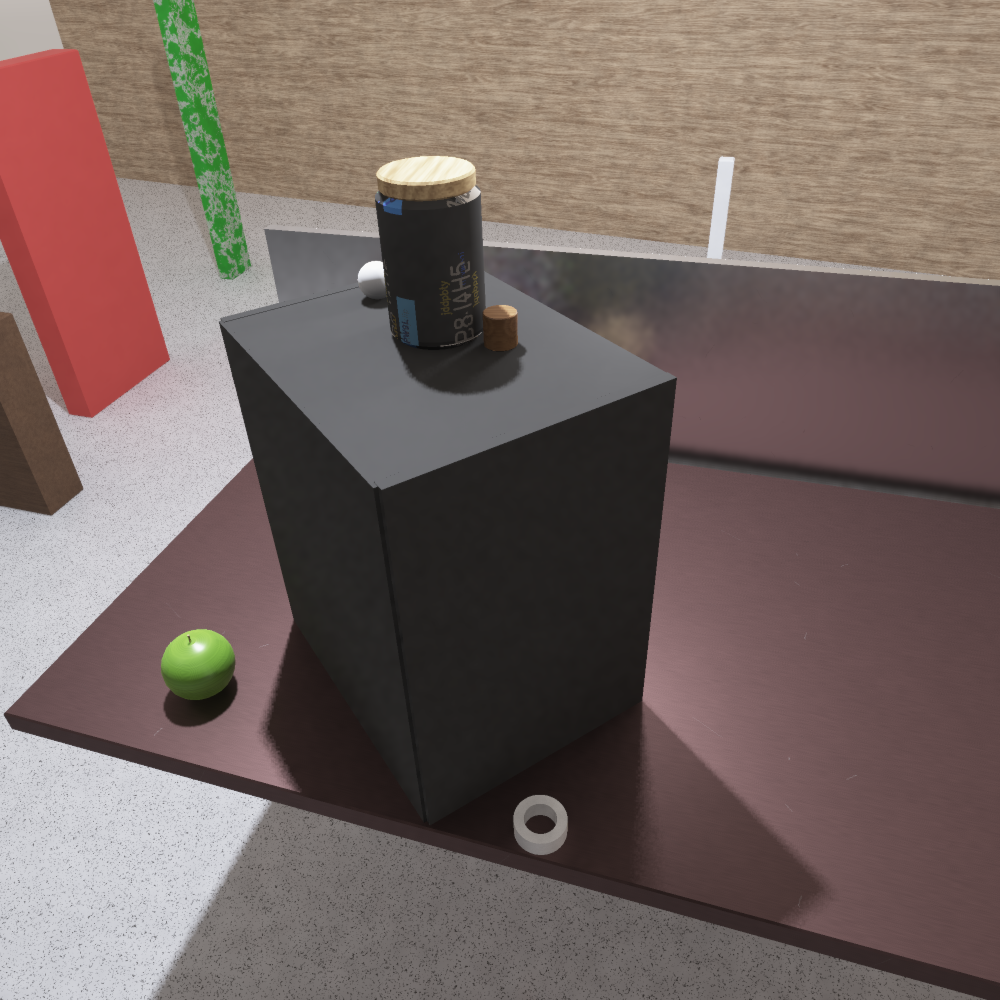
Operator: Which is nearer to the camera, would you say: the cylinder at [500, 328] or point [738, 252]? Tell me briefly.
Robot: The cylinder at [500, 328], by the look of it.
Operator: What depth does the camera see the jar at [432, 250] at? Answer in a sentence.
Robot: I'd estimate 67.8 cm.
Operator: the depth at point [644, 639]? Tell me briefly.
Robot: Estimated at 86.0 cm.
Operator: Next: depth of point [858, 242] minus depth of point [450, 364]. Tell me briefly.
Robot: Looks like 311.2 cm.
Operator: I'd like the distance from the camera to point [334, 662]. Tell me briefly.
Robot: Depth: 91.3 cm.
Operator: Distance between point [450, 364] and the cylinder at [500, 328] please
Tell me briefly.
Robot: Approximately 5.4 cm.
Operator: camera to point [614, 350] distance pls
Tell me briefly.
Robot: Around 72.6 cm.
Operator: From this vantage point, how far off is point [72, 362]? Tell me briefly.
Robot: Looks like 282.9 cm.
